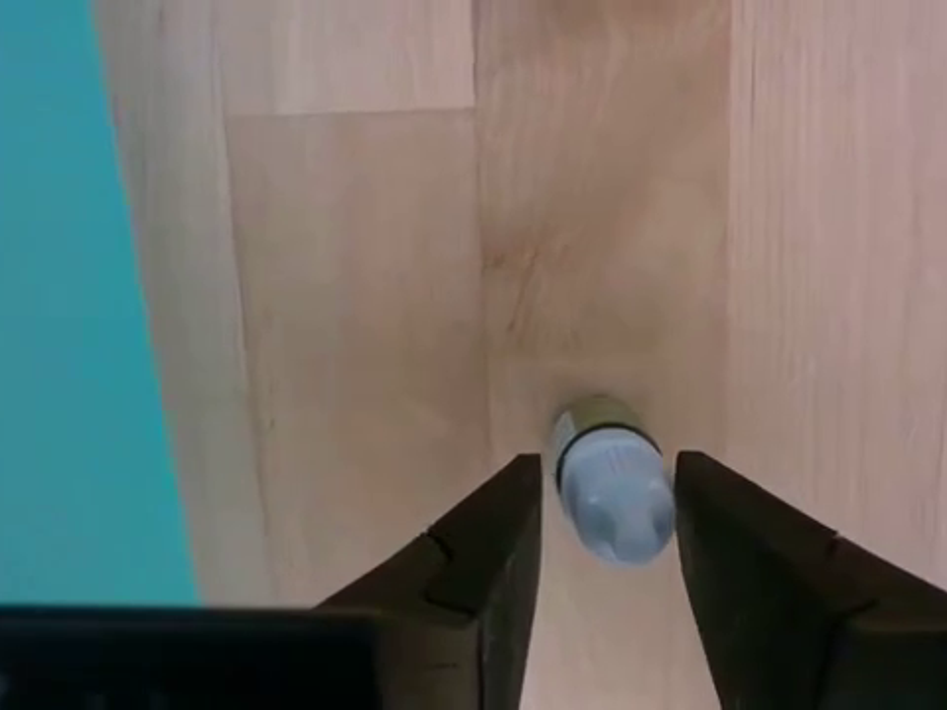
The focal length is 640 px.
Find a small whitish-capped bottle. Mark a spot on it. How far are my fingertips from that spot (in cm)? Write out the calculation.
Where the fingertips would meet: pixel (605, 472), depth ≈ 11.0 cm
Small whitish-capped bottle: pixel (610, 494), depth ≈ 9.2 cm
Forward = object depth - fingertip depth = 9.2 - 11.0 = -1.8 cm
Right of the fingertips ≈ -0.1 cm
Down from the fingertips ≈ 0.0 cm
Total distance = √(forward² + right² + down²) = √((-1.8)² + (-0.1)² + 0.0²) = 1.8 cm
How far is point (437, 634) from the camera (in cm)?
4.4
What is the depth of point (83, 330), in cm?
11.7
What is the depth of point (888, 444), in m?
0.131
